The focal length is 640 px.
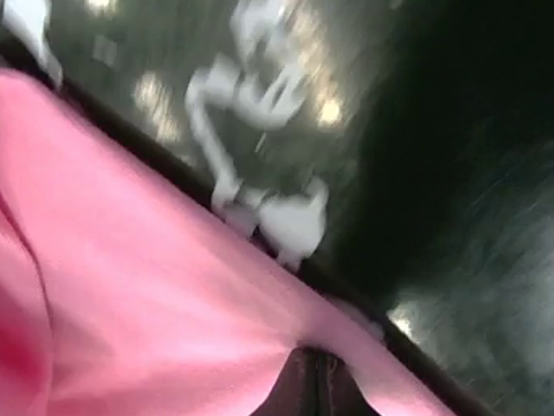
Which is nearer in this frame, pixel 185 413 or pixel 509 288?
pixel 509 288

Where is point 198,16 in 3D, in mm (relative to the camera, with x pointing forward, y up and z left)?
(99, 28, 11)

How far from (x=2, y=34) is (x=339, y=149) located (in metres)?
0.059

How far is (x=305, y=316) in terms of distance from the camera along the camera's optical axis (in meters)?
0.133

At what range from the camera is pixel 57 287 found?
0.146m

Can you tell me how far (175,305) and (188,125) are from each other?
4.5 centimetres

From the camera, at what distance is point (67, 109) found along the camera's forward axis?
117 millimetres

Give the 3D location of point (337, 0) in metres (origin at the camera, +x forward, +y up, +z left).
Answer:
(0.090, 0.028, -0.008)

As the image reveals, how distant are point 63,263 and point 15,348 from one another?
3.0cm

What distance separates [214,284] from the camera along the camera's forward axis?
132 mm

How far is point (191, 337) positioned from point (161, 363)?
0.045 feet

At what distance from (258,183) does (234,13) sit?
0.102 ft

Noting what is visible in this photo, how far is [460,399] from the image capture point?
14.1 cm

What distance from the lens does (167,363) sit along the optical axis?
0.151 meters

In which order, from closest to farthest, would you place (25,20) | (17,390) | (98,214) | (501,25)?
(501,25) → (25,20) → (98,214) → (17,390)

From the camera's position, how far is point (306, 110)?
10.3cm

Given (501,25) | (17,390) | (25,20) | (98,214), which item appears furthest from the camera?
(17,390)

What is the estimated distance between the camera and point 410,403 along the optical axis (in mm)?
141

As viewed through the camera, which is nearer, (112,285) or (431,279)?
(431,279)

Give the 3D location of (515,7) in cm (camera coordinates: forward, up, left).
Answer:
(8.3, 2.6, -3.1)

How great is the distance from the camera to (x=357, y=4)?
90 mm

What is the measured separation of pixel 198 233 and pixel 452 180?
0.050 meters

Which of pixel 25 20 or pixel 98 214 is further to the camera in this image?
pixel 98 214
